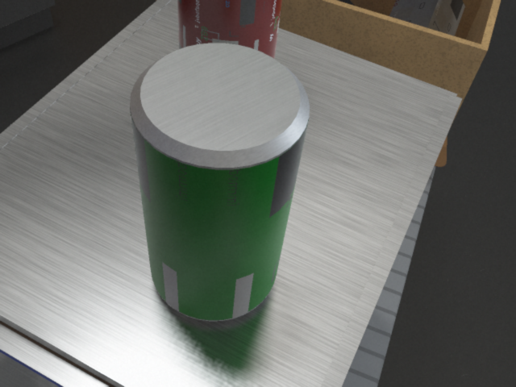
[request] Which one is closer to the lens, the spot at pixel column 465, row 38 or the spot at pixel column 10, row 118, in this image? Answer in a sentence.
[reply] Of the spot at pixel column 465, row 38 and the spot at pixel column 10, row 118, the shallower in depth is the spot at pixel column 465, row 38.
[request] what's the real distance the spot at pixel column 10, row 118 to the can at column 217, row 173
I need it in millimetres. Answer in a sentence.
[reply] The segment joining the spot at pixel column 10, row 118 and the can at column 217, row 173 has a length of 2101 mm.
[request] The can at column 217, row 173 is how far from the camera, in millimetres? Answer in a sentence.
[reply] The depth of the can at column 217, row 173 is 191 mm.
[request] Estimate depth: the spot at pixel column 482, row 172. I need it in millimetres. Answer in a sentence.
[reply] The depth of the spot at pixel column 482, row 172 is 2098 mm.
